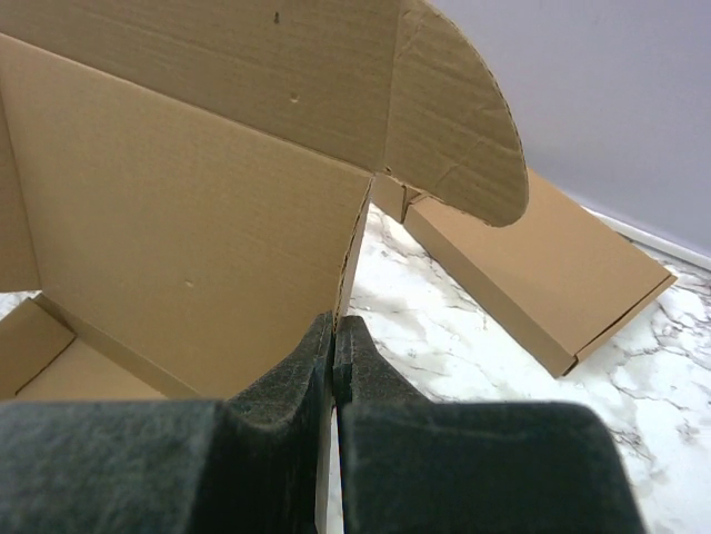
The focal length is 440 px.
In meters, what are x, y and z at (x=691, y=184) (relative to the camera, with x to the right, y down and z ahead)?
(0.301, -0.076, 0.389)

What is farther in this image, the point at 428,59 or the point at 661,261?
the point at 661,261

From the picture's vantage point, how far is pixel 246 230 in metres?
0.178

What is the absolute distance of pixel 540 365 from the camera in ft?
1.165

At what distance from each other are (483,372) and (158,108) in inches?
11.66

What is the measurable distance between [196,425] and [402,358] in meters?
0.337

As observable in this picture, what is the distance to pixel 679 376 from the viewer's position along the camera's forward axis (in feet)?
1.138

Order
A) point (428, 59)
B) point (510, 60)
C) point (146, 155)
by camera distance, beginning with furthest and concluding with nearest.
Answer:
1. point (510, 60)
2. point (146, 155)
3. point (428, 59)

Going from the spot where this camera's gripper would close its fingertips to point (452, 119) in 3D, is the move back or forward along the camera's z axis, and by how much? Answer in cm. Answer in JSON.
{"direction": "back", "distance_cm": 3.2}

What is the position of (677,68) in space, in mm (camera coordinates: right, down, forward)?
(250, -156, 338)

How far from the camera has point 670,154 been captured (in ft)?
1.255

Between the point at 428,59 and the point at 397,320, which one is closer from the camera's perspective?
the point at 428,59

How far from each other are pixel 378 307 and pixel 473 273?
0.089m

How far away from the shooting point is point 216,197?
177mm

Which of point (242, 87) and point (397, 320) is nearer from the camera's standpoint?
point (242, 87)

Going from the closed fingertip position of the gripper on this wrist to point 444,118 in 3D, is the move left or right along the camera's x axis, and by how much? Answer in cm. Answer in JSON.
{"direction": "right", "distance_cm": 3.0}

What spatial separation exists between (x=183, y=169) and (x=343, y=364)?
12.1cm

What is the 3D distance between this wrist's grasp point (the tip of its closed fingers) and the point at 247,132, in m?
0.073

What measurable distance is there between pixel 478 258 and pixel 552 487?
0.361 metres

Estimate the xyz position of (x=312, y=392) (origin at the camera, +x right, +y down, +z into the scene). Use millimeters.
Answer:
(-9, 23, 83)

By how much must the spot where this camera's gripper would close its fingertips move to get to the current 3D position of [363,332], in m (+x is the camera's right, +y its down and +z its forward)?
(0.009, 0.000, -0.024)

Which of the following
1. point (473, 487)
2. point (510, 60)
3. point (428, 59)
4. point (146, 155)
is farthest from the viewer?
point (510, 60)

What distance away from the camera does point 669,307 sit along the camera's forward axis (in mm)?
384

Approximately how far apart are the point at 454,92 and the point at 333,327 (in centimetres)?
7.3

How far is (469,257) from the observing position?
14.94 inches

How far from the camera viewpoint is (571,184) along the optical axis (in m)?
0.458

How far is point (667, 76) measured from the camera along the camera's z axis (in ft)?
1.132
